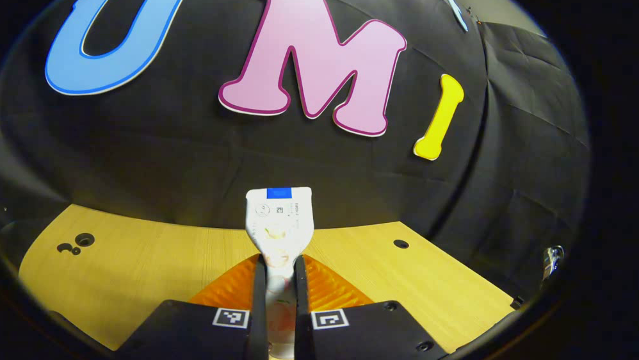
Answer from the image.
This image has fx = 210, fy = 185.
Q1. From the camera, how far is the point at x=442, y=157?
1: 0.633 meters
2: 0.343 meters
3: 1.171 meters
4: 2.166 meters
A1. 1

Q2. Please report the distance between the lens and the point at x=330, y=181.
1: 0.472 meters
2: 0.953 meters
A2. 1

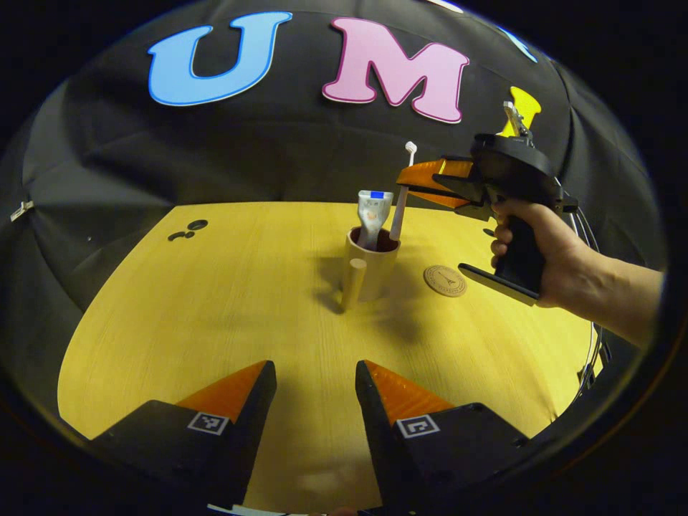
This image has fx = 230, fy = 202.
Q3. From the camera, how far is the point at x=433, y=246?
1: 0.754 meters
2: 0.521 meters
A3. 2

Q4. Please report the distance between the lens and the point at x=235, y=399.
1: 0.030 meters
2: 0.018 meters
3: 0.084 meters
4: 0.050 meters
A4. 3

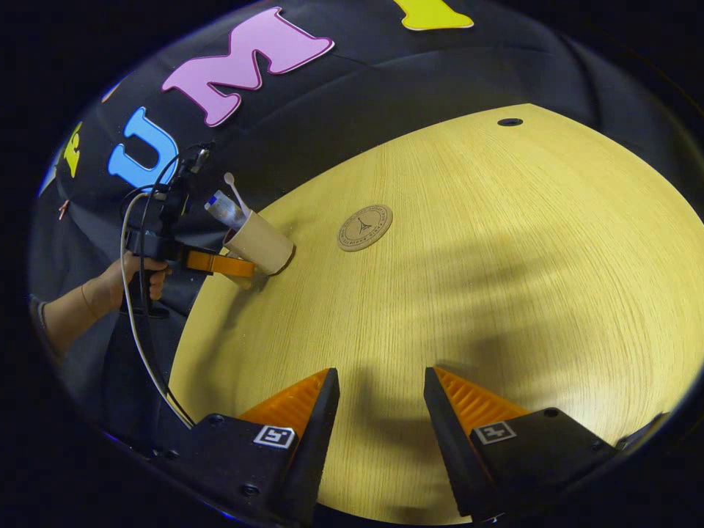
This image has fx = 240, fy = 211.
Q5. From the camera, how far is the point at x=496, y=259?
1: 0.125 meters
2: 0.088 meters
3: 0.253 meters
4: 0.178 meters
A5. 4

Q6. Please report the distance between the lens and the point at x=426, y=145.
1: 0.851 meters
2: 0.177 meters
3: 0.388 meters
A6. 3

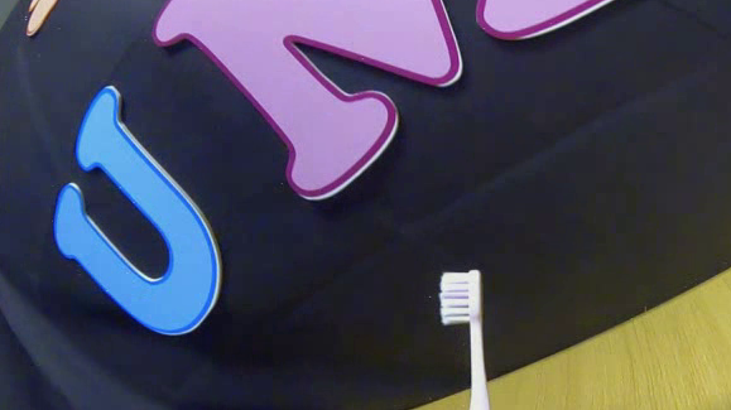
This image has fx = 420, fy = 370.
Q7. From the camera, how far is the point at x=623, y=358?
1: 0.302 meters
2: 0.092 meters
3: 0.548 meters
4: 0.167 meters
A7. 1

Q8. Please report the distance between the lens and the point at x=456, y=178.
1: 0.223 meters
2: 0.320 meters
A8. 2

